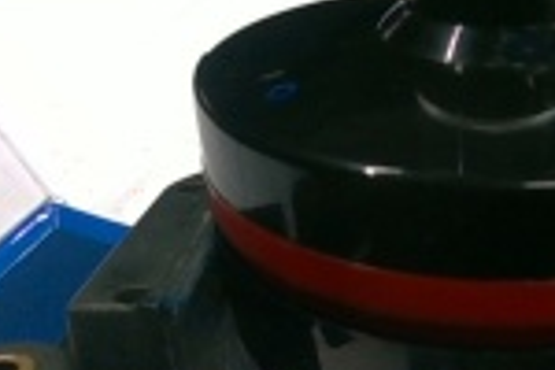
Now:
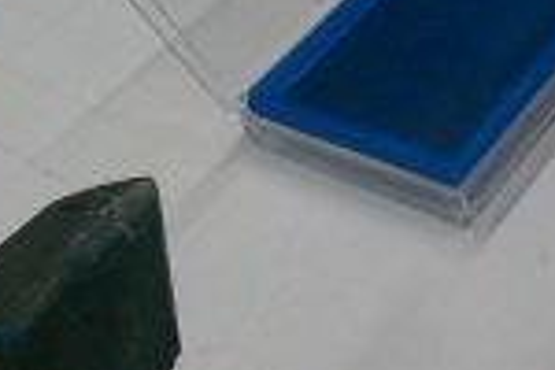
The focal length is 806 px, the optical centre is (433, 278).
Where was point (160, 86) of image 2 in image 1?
out of view
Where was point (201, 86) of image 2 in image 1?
out of view
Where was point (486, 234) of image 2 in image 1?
out of view
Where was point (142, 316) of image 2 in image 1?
on the gripper
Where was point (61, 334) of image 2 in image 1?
on the gripper
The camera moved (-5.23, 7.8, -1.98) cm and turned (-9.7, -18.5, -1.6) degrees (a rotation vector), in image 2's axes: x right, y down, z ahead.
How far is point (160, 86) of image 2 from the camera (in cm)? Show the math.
Match in image 1: out of view, so can't triangulate
Depth: about 29.3 cm
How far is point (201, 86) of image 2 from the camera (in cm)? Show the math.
Match in image 1: out of view, so can't triangulate
Depth: about 28.7 cm
